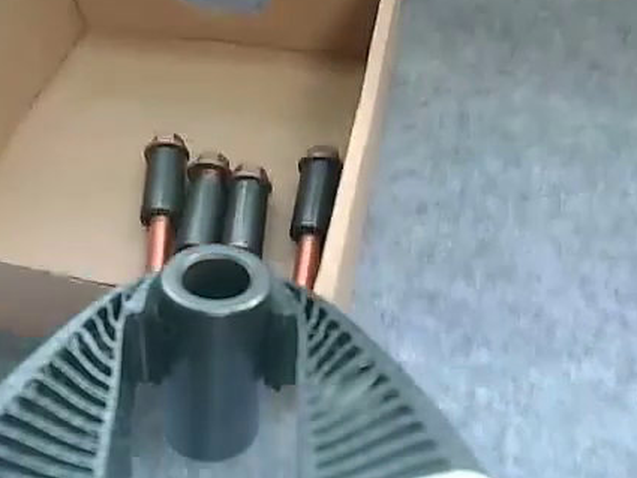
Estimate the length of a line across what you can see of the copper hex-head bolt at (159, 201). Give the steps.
True size ≈ 1.7 cm
Endpoints: (143, 201), (183, 203)
Size in the image = √((183 - 143)² + (203 - 201)²) = 40 px
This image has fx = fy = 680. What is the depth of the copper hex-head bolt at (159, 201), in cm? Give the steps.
Distance from the camera = focal length · true size / size in the image = 680 · 1.7 / 40 = 28.9 cm
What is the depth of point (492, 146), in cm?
30.5
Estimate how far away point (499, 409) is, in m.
0.232
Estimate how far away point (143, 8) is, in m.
0.374
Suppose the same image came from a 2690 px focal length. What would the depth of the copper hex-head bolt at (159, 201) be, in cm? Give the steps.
Distance from the camera = focal length · true size / size in the image = 2690 · 1.7 / 40 = 114.3 cm
